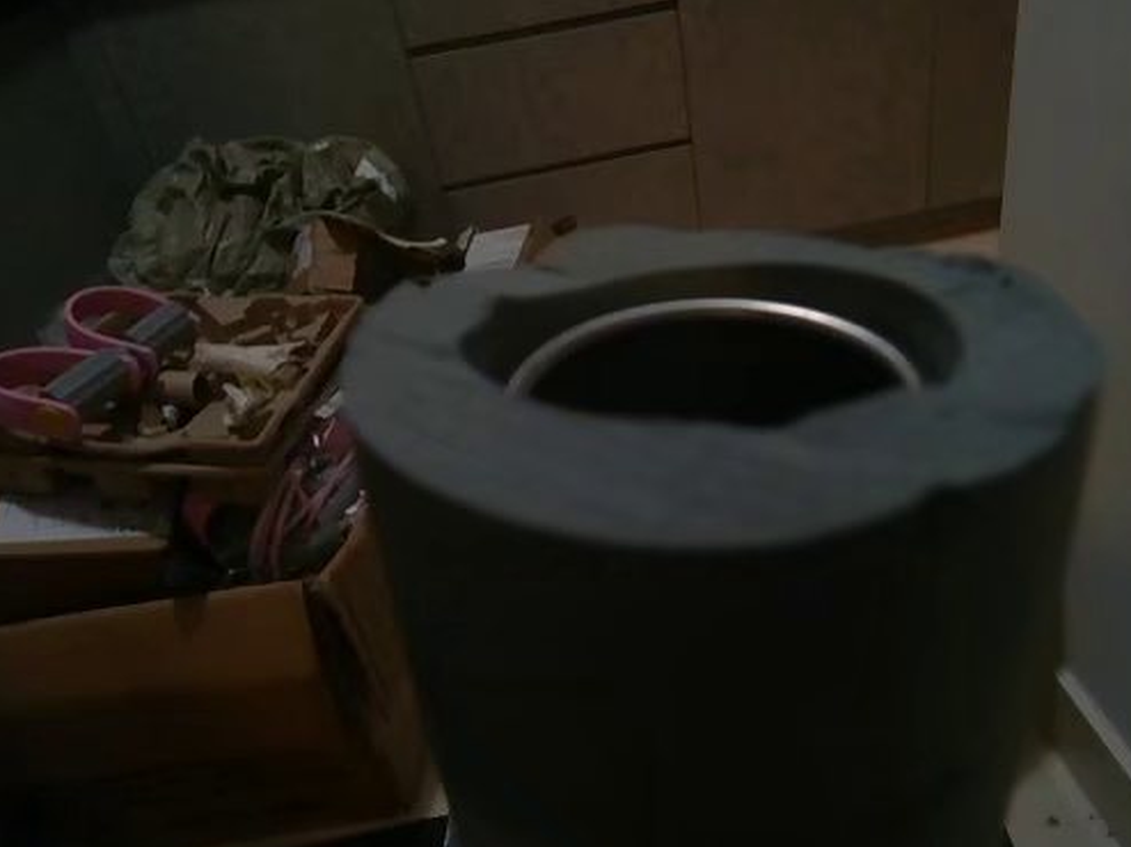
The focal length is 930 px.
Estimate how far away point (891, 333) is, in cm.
7.8
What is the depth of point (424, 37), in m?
1.401
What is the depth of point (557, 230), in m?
1.244
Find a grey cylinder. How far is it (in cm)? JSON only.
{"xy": [722, 559], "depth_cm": 5.2}
